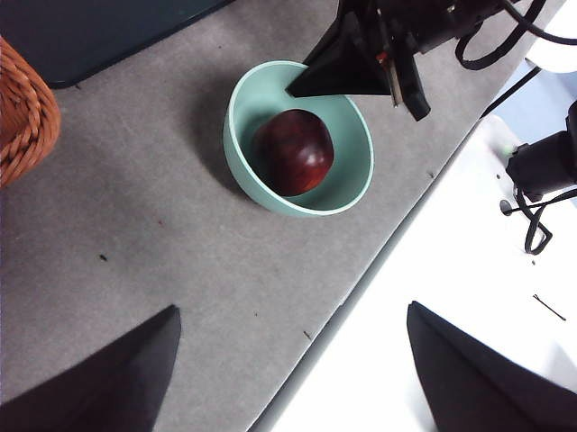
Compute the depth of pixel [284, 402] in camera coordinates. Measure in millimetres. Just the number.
299

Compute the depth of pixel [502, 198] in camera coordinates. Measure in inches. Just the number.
18.7

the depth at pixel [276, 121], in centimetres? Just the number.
29.6

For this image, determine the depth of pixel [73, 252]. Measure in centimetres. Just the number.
26.2

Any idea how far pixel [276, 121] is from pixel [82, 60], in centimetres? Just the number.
14.3

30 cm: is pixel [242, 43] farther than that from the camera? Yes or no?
yes

